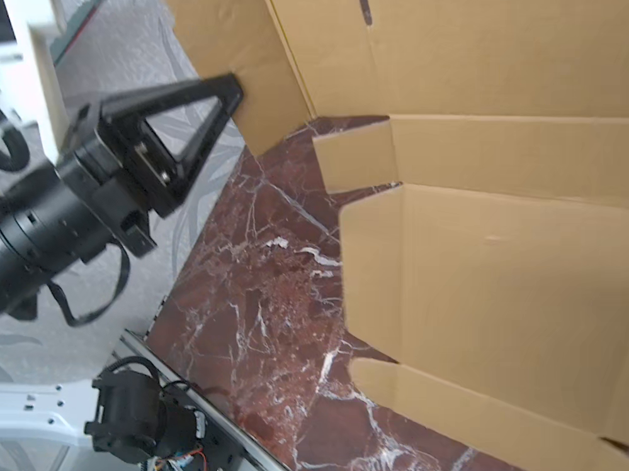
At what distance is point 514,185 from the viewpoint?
25.3 cm

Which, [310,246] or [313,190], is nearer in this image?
[310,246]

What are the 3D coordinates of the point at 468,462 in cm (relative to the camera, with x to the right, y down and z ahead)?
(12.9, 18.2, 36.2)

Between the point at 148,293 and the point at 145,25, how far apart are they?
1.512ft

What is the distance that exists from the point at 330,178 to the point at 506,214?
0.387 feet

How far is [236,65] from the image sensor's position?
0.257 m

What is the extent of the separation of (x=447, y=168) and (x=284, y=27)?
0.125m

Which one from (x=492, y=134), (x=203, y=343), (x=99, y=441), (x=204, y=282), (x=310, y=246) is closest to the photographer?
(x=492, y=134)

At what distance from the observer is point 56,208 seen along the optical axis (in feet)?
0.767

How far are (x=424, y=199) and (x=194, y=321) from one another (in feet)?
1.619

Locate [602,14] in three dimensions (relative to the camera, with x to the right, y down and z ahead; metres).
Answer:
(0.108, -0.077, 0.175)

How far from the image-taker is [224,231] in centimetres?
74.1

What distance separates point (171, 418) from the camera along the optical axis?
506 mm

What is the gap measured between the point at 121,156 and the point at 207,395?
440 mm

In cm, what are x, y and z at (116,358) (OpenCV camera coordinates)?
(-37.5, 22.0, 76.7)

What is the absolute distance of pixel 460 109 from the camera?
23.7 cm

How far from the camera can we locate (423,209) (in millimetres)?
294

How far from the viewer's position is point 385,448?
407 mm

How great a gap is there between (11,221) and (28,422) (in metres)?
0.290

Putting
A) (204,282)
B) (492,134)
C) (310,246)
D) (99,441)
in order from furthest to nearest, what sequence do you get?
(204,282), (310,246), (99,441), (492,134)

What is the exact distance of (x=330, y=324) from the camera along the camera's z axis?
513 mm

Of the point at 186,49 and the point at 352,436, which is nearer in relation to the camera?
the point at 186,49

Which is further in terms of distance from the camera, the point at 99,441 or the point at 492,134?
the point at 99,441
